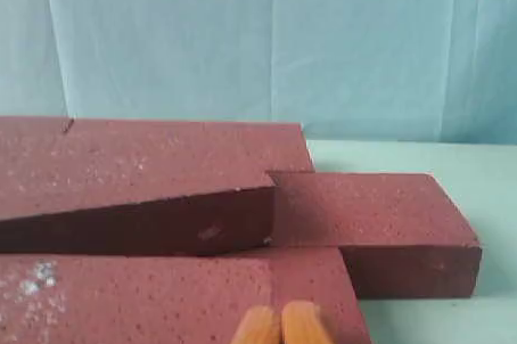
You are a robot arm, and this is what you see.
### How wide is the brick at x=408, y=245 from the gripper's point of view? Answer in centimetres. A rough figure will do.
16 centimetres

### How far is the brick at x=408, y=245 from where the picture was taken? Answer in centimetres. A rough figure will do.
42 centimetres

